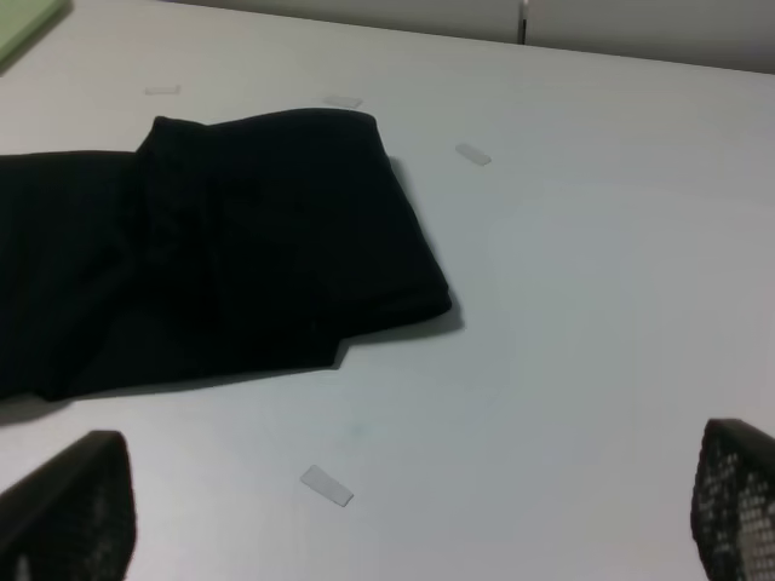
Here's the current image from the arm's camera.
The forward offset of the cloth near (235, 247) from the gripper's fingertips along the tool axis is 34.3cm.
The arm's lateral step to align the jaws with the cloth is 9.9cm left.
